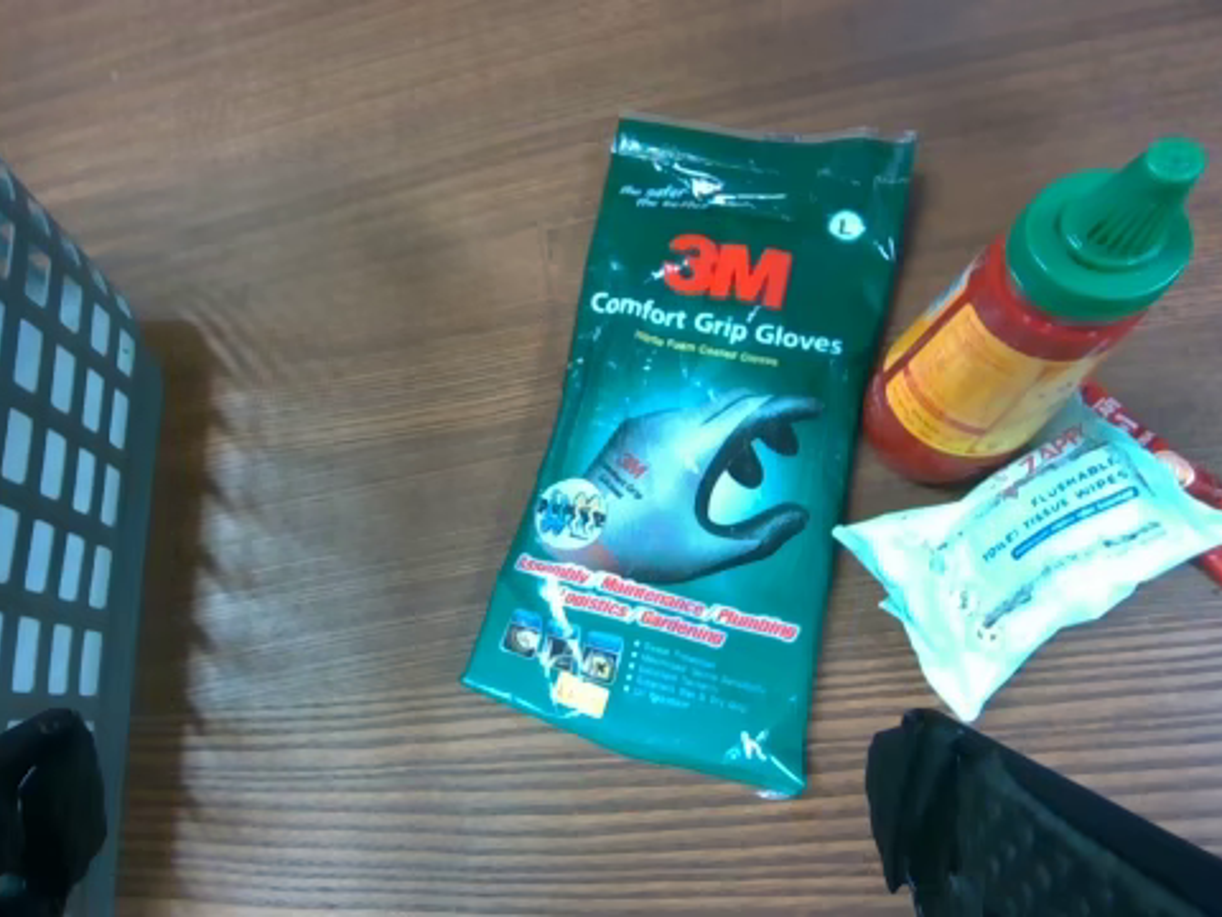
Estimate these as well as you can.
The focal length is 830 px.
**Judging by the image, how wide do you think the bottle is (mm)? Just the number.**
45

